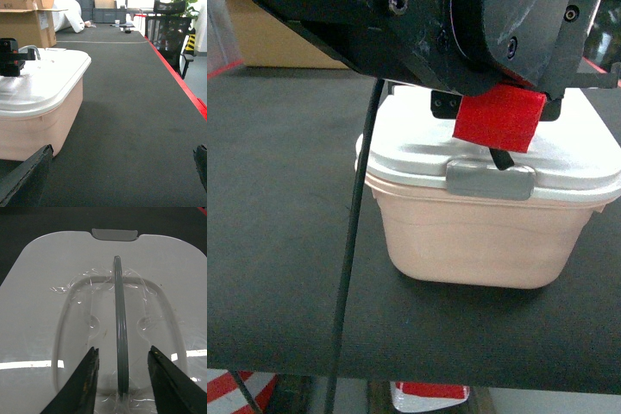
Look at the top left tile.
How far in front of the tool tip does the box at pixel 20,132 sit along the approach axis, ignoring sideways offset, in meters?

0.166 meters.

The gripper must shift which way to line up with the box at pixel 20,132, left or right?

Left.

